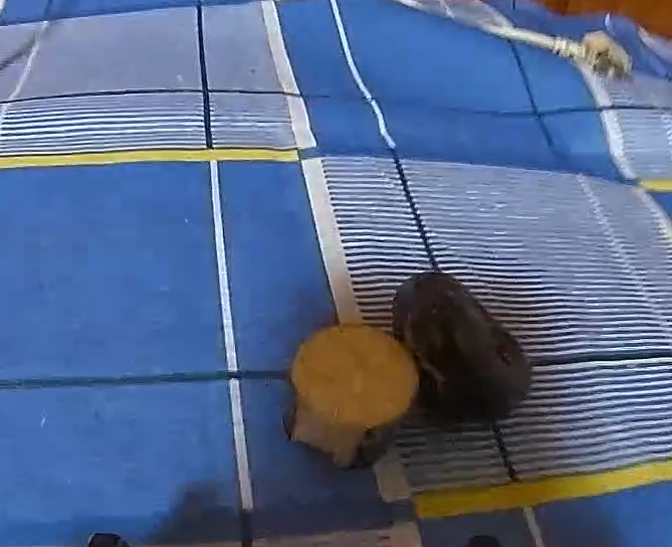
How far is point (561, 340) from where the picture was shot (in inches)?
8.26

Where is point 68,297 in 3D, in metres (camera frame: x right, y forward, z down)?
(-0.086, 0.187, 0.006)

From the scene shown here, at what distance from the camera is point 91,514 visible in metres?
0.139

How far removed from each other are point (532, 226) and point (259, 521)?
6.62 inches

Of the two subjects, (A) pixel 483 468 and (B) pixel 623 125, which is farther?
(B) pixel 623 125

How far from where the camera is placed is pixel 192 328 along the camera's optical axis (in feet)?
0.613

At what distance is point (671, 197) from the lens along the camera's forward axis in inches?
11.67

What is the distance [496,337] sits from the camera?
168 millimetres

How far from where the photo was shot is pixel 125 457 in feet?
0.501

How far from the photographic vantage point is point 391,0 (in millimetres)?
355

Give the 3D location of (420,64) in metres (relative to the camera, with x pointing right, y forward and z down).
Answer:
(0.047, 0.325, -0.116)

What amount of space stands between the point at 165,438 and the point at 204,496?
2.0cm

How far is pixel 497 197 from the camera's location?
26.0 centimetres

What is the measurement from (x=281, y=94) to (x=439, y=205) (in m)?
0.098

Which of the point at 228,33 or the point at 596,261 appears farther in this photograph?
the point at 228,33

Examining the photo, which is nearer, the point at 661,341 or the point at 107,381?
the point at 107,381

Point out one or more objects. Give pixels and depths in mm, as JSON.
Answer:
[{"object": "dark fruit", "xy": [457, 358], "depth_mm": 160}, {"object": "yellow fruit", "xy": [354, 388], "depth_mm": 153}]

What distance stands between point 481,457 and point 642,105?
0.813 feet
